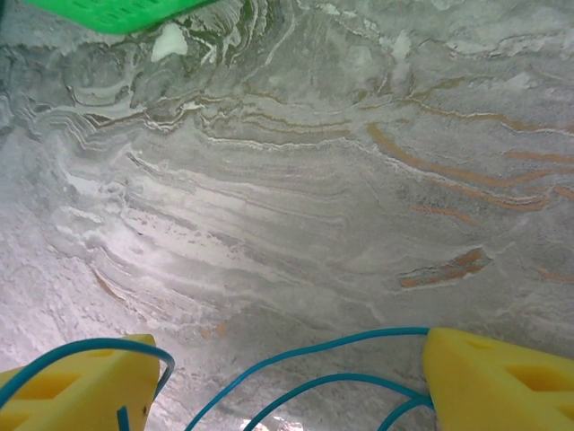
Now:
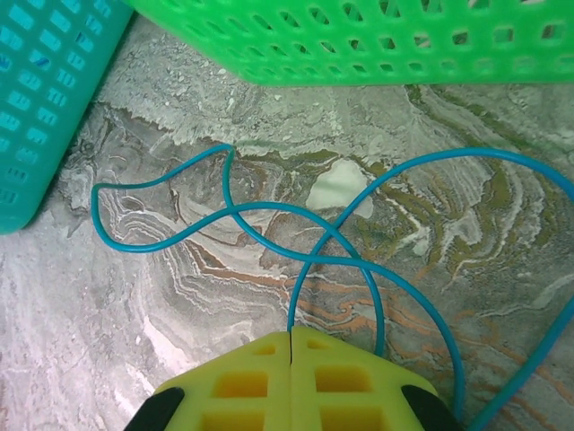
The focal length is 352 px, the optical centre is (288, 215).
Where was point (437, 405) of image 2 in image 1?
on the gripper
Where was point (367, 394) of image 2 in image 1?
on the gripper
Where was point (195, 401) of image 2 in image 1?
on the gripper
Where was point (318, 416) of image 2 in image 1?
on the gripper
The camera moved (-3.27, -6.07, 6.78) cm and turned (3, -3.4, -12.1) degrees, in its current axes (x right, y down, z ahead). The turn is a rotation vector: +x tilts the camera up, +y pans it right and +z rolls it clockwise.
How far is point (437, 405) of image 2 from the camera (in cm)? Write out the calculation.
Match in image 1: it moves with the camera, so can't triangulate
Depth ≈ 5.7 cm
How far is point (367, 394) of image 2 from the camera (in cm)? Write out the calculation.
Match in image 1: it moves with the camera, so can't triangulate
Depth ≈ 6.1 cm
